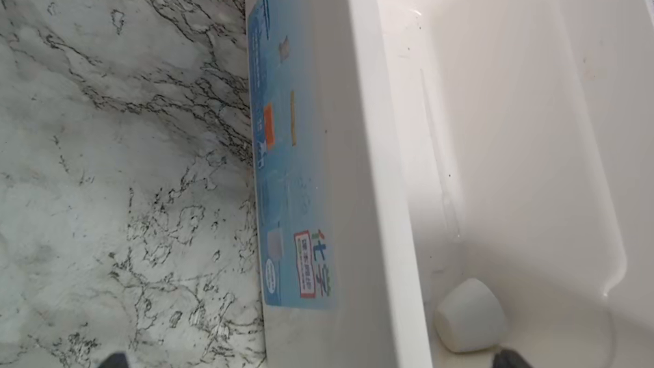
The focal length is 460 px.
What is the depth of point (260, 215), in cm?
29.1
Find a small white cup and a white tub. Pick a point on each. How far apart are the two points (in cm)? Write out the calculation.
Small white cup: at (470, 321), depth ≈ 32.6 cm
White tub: at (479, 141), depth ≈ 38.3 cm
Gap across the image ≈ 11.9 cm
Depth gap = 38.3 − 32.6 = 5.7 cm
Straight-line distance = √(gap across the image² + depth gap²) = √(11.9² + 5.7²) = 13.2 cm
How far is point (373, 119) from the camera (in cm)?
15.8
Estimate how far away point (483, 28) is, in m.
0.38
